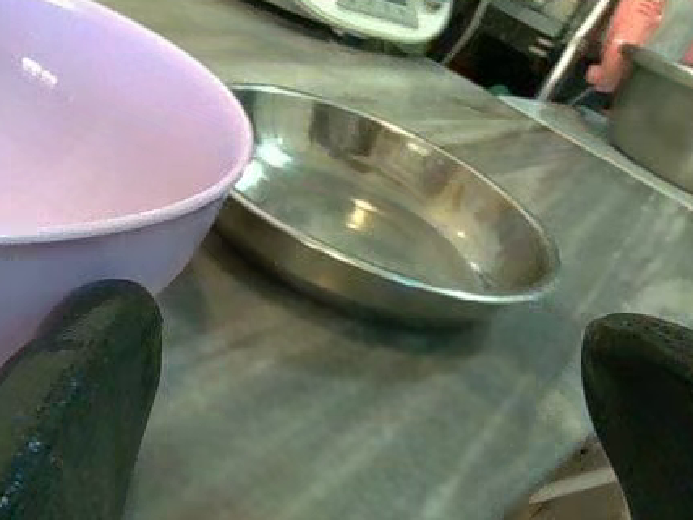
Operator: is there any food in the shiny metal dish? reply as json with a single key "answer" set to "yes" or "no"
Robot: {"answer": "no"}
Operator: Range to the steel plate at <387, 224>?
Robot: 29.4 centimeters
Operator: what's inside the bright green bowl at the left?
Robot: the bowl is light purple, not green
Operator: Please tell me the depth of pixel <243, 245> as seen from the camera.
Robot: 21.3 centimeters
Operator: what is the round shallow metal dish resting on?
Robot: it's resting on a grey, streaky countertop.
